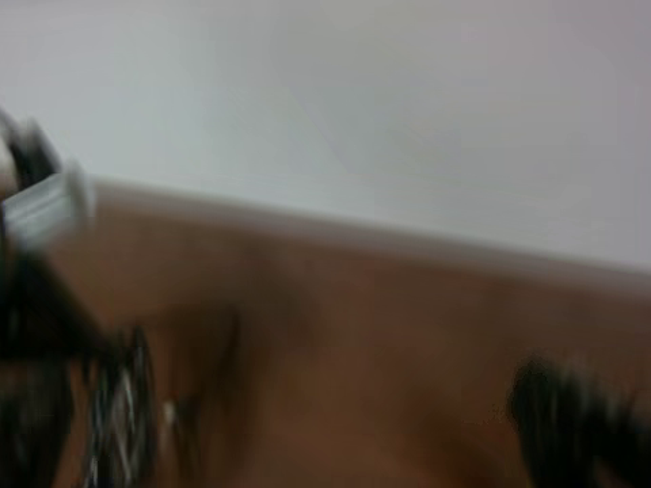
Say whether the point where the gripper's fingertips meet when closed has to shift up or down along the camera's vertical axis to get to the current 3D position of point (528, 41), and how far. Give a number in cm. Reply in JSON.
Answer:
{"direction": "up", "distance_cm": 24.1}

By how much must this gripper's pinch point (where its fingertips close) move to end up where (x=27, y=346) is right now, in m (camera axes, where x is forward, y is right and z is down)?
(0.156, -0.172, 0.028)

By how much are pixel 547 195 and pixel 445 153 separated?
0.131 m

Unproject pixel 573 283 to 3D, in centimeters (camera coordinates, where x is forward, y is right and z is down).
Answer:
(56.9, 30.2, 4.9)

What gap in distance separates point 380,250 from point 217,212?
0.922 feet

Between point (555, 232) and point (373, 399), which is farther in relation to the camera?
point (555, 232)

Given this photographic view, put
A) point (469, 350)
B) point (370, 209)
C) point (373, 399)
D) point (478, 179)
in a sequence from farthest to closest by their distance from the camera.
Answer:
point (370, 209), point (478, 179), point (469, 350), point (373, 399)

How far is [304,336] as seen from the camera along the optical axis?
517 millimetres

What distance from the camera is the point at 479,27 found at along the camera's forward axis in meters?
0.471

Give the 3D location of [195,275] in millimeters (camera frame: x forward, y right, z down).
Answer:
(607, -183, 45)

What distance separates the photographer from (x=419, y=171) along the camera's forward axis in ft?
1.939

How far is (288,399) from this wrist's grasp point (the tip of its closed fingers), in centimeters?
38.2

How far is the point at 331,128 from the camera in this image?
59.2 cm

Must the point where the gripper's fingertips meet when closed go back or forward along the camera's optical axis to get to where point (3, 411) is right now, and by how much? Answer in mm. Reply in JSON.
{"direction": "back", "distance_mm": 26}

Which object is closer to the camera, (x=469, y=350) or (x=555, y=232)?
(x=469, y=350)

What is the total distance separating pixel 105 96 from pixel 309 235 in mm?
406

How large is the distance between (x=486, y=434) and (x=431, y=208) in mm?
299

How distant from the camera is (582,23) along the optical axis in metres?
0.444

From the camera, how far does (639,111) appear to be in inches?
18.72

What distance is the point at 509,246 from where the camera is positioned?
615 mm

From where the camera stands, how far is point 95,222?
28.45 inches

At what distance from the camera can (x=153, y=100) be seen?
659 millimetres

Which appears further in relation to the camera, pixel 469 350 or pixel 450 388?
pixel 469 350

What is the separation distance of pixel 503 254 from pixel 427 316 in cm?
16.1

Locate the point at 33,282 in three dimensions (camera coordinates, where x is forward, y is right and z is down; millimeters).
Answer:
(240, -170, 23)

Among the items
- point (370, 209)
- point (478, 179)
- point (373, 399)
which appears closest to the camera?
point (373, 399)

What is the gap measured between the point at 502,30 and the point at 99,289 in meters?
0.588
